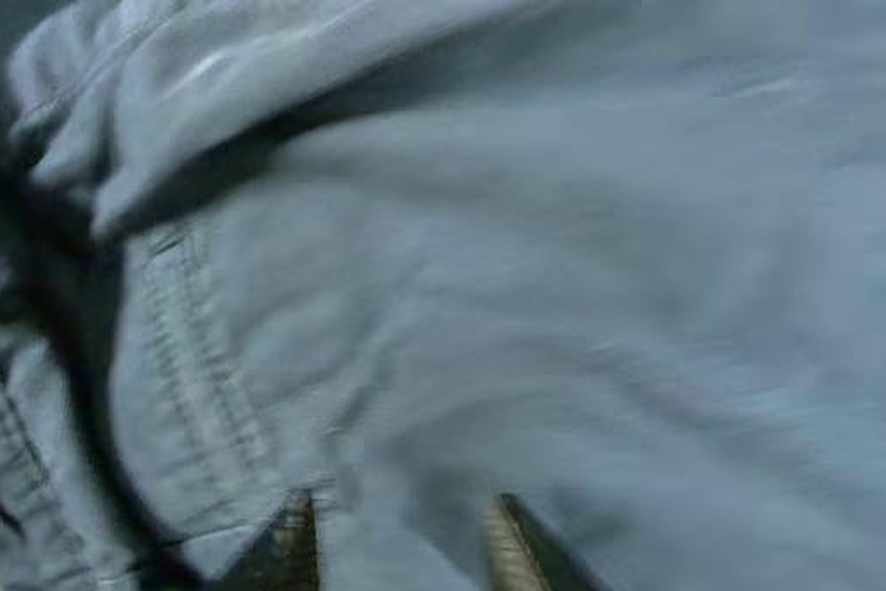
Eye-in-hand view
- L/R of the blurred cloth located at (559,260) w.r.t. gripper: right
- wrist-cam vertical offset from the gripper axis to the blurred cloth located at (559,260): up by 28 mm
